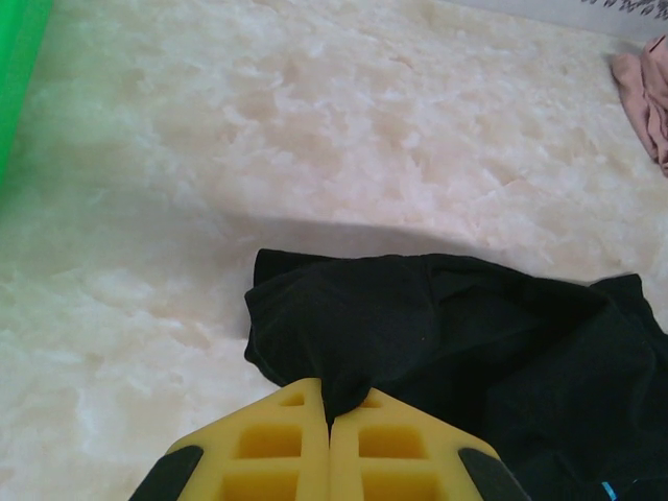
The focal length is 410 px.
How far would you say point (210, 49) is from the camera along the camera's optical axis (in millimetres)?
393

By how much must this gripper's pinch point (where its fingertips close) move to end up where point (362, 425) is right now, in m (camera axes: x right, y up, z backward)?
(0.006, 0.004, 0.021)

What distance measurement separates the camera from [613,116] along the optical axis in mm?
502

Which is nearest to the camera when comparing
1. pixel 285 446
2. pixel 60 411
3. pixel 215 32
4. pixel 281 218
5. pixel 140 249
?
pixel 285 446

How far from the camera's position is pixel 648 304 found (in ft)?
1.295

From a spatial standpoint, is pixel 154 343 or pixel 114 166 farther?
pixel 114 166

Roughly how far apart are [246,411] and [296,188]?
0.297m

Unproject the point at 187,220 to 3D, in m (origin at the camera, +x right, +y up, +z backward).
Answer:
(-0.111, 0.026, -0.326)

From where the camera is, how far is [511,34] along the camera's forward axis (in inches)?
20.19

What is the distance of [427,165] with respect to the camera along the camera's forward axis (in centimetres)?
40.4

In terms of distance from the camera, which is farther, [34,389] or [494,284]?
[494,284]

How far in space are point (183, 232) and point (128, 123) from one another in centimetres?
11.0

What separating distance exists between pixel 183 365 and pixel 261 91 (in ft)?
0.844

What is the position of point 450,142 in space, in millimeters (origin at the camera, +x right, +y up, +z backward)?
(127, 115, -421)

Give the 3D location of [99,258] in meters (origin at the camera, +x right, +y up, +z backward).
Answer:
(-0.167, -0.003, -0.300)

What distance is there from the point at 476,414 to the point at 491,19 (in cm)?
47.5

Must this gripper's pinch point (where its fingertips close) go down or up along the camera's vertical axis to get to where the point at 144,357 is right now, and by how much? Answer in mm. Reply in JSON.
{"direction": "down", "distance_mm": 37}

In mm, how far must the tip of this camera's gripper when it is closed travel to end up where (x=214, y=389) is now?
216

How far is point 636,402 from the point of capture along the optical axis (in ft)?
0.873

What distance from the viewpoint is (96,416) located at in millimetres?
263

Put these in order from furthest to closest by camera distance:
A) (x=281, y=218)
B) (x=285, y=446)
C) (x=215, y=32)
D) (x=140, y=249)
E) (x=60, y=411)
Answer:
(x=215, y=32)
(x=281, y=218)
(x=140, y=249)
(x=60, y=411)
(x=285, y=446)

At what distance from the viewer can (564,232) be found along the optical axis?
0.414 metres

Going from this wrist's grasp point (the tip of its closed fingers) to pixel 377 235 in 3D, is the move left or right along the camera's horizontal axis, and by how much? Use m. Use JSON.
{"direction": "right", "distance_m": 0.043}

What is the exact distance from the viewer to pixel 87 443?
10.11 inches

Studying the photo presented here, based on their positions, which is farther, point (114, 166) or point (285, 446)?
point (114, 166)

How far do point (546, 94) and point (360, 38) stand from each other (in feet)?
0.768

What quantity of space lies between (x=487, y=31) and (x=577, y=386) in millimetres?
430
